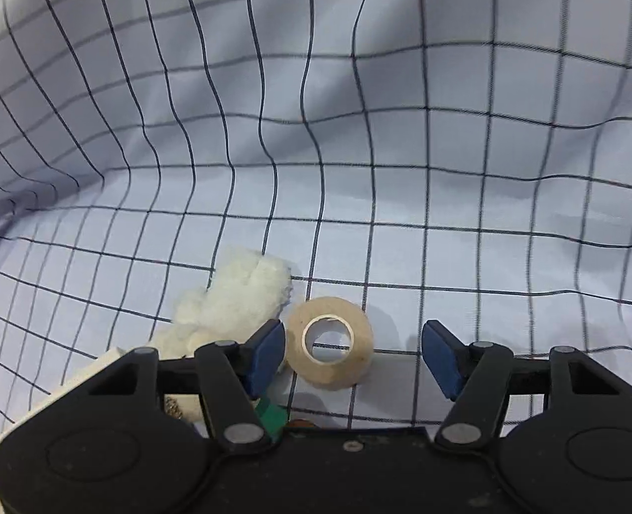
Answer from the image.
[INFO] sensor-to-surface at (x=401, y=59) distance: 148 millimetres
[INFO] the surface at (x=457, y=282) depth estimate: 218 millimetres
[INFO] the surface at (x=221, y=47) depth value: 177 millimetres
